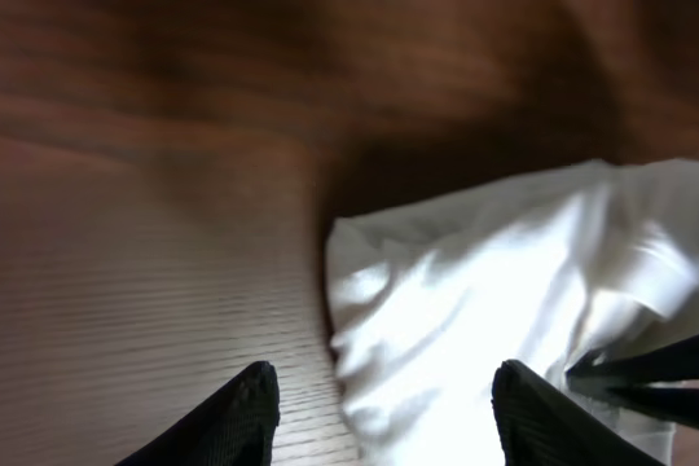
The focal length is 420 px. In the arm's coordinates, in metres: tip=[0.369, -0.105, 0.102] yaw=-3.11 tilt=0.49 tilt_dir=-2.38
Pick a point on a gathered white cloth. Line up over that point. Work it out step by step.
Gathered white cloth: pixel (523, 269)
Where the gripper would land: (296, 275)
Offset right in the picture ≈ 0.098 m
Offset up in the picture ≈ 0.004 m
Picture right, in the arm's axes = (cos(yaw), sin(yaw)) = (cos(-3.11), sin(-3.11)) = (-1.000, -0.032)
Picture up, in the arm's axes = (-sin(yaw), cos(yaw)) = (0.032, -1.000)
Move = offset right × picture right + offset up × picture up = 0.098 × (-1.000, -0.032) + 0.004 × (0.032, -1.000) = (-0.098, -0.007) m
Target = tip + move = (0.369, -0.105) + (-0.098, -0.007) = (0.271, -0.112) m
Length of the move = √((-0.098)² + (-0.007)²) = 0.098 m
Already lined up (within 0.02 m)? 0.098 ≥ 0.02, so no
